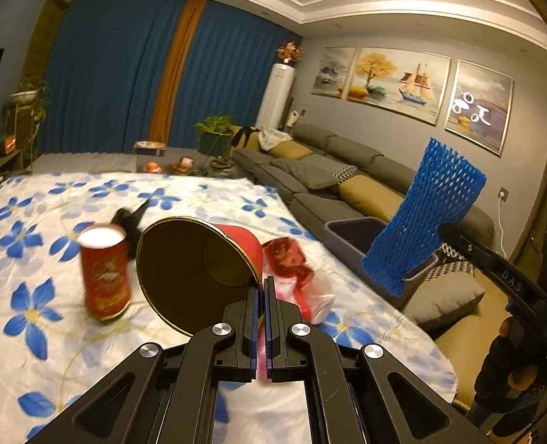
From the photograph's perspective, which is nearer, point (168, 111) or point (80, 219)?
point (80, 219)

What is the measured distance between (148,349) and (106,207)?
42.3cm

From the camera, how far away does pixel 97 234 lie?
0.611 ft

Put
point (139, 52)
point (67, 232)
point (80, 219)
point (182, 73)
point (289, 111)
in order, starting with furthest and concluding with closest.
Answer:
point (289, 111) > point (182, 73) > point (139, 52) > point (80, 219) > point (67, 232)

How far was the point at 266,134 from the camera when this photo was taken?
2.765 m

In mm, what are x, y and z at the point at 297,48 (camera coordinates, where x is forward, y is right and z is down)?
(2845, 407, -2659)

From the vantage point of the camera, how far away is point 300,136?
2.865 m

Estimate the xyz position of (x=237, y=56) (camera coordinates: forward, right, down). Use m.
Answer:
(2.707, -0.486, -2.376)

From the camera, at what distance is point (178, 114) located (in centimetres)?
275.9

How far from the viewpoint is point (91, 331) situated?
0.547ft

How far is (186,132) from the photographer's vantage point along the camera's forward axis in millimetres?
2947

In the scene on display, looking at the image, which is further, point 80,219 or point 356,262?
point 356,262

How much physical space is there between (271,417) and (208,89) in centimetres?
343.5

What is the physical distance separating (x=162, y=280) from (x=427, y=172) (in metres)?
0.245

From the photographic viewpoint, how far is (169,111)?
2.664 meters

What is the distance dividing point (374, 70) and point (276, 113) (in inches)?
61.80

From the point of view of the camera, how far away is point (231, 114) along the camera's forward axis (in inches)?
124.01

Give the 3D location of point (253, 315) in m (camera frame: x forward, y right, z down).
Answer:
(0.091, -0.008, 0.039)

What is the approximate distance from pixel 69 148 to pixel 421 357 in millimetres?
3610

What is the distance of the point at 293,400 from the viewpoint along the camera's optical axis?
0.601ft

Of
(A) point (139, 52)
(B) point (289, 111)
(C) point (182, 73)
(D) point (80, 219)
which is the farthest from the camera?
(B) point (289, 111)

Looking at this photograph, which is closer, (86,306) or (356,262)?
(86,306)

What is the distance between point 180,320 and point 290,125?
3488mm
